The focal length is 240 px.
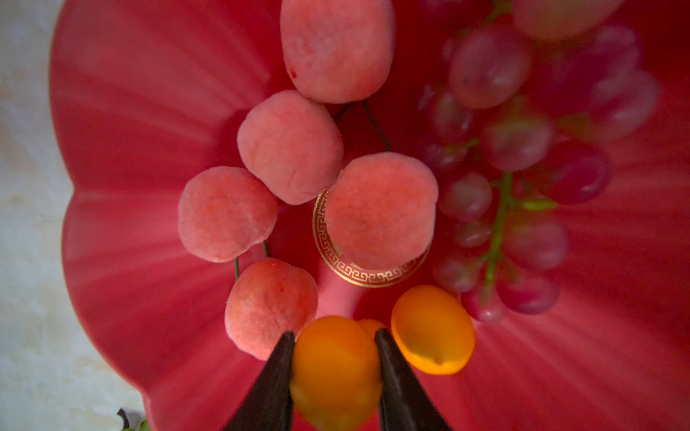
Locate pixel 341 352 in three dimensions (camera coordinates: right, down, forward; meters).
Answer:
(0.001, 0.044, 0.077)

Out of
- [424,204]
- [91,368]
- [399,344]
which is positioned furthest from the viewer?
[91,368]

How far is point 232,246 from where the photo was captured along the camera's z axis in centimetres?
9.3

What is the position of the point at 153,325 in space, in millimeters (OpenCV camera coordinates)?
(-88, 54, 116)

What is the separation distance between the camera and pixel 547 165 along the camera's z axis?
2.80 inches

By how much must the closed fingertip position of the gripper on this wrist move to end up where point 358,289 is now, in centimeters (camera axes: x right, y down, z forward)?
(1.2, -1.0, 3.0)

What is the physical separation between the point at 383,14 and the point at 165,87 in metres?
0.09

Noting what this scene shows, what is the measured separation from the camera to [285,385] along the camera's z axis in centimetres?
7.3

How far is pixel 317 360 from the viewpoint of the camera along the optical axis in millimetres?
76

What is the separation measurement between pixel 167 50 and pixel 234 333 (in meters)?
0.11

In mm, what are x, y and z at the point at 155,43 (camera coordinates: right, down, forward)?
(-65, -54, 86)

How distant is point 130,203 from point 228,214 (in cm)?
5.4

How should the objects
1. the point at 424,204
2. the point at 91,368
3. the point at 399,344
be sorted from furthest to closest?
the point at 91,368 > the point at 399,344 > the point at 424,204

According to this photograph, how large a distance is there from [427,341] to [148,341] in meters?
0.13

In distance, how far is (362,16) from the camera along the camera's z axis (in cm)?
6.6

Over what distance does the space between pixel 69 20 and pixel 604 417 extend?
0.725 feet

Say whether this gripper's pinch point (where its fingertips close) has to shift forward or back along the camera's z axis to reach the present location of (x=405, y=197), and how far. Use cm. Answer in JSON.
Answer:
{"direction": "back", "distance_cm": 1.8}

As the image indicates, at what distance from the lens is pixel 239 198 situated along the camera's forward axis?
9.3cm

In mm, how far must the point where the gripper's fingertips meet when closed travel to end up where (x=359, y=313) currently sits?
35

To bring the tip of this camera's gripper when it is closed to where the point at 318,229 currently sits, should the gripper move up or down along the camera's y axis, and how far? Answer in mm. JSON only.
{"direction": "up", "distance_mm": 39}

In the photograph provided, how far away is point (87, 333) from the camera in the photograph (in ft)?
0.36

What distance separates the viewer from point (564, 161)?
6.9 cm

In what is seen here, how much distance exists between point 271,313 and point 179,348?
0.192 ft

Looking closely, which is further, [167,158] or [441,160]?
[167,158]

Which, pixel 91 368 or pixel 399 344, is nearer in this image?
pixel 399 344

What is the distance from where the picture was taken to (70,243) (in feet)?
0.34

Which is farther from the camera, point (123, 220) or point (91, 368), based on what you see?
point (91, 368)
